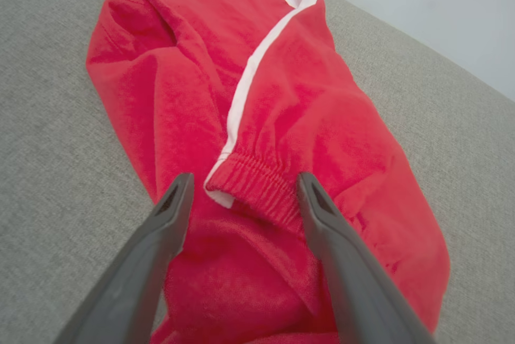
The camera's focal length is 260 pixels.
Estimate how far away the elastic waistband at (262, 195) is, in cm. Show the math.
Physical size: about 2.1 cm
Opposite edges: (255, 211), (276, 169)
Size in the image = sqrt((276 - 255)^2 + (211 - 169)^2) = 47 px
Depth = focal length * physical size / size in the image = 260 * 2.1 / 47 = 11.6 cm
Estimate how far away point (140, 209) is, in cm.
12.1
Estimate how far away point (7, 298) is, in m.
0.101
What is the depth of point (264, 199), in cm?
10.7
